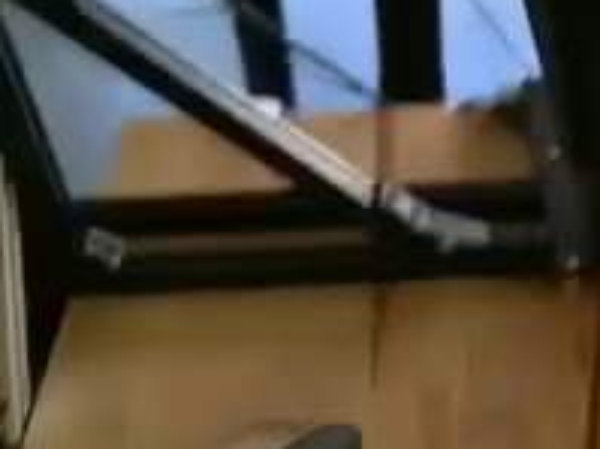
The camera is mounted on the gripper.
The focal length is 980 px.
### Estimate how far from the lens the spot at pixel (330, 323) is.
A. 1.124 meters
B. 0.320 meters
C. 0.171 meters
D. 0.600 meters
D.

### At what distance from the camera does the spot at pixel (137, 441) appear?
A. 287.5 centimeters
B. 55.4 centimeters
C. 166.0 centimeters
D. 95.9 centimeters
B.

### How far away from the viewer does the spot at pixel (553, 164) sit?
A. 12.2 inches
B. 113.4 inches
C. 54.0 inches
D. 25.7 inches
D.

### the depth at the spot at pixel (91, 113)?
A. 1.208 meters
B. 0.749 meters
B.

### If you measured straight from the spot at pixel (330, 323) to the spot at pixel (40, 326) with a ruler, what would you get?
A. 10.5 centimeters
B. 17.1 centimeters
B.

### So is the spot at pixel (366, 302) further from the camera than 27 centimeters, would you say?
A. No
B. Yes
B.

